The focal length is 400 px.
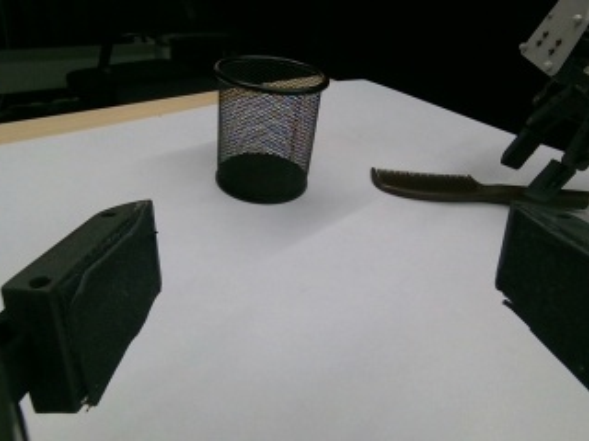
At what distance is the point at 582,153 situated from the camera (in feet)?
1.040

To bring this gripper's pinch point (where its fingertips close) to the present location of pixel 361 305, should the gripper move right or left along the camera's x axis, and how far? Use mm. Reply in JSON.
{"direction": "right", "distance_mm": 31}

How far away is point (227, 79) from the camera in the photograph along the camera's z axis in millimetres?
289

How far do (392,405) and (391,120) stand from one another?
42.5cm

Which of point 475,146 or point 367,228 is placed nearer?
point 367,228

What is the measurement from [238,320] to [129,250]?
0.159m

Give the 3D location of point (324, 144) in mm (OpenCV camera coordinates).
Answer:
(35, -87, 456)

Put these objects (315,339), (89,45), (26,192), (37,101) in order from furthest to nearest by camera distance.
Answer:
1. (37,101)
2. (89,45)
3. (26,192)
4. (315,339)

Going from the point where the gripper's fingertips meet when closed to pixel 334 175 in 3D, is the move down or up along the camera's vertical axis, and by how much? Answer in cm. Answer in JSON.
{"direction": "up", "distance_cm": 4.7}

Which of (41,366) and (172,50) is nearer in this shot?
(41,366)

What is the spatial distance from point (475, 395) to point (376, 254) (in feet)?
0.389

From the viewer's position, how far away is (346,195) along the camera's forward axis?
367 mm

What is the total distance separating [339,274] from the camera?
27.9 centimetres

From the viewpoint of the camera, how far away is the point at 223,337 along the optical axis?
224mm

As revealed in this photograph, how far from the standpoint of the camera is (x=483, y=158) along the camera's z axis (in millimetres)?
479

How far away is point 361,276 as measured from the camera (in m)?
0.280

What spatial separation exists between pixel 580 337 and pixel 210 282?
0.214m

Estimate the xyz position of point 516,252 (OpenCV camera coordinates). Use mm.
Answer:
(52, 7, 91)

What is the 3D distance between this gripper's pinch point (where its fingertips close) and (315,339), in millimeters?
137

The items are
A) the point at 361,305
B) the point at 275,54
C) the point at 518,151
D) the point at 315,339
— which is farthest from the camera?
the point at 275,54

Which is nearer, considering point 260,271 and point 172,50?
point 260,271

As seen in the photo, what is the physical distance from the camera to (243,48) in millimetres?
1289

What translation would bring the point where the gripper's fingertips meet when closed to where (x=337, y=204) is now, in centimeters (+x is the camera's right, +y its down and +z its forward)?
(2.6, -1.6, 24.2)

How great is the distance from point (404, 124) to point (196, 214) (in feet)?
1.138

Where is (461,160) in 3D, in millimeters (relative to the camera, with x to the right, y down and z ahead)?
(196, -70, 464)

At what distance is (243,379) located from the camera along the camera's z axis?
0.205m

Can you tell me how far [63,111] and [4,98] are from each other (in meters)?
0.230
